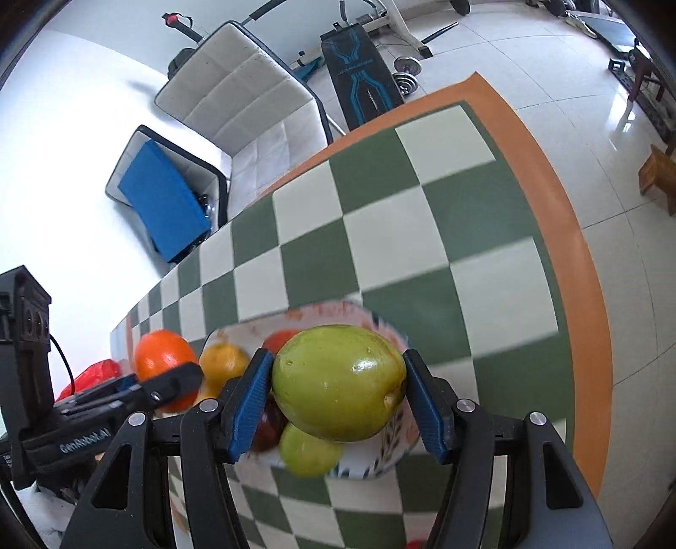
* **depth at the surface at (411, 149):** 209 mm.
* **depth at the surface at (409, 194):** 208 mm.
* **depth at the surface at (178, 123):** 1190 mm.
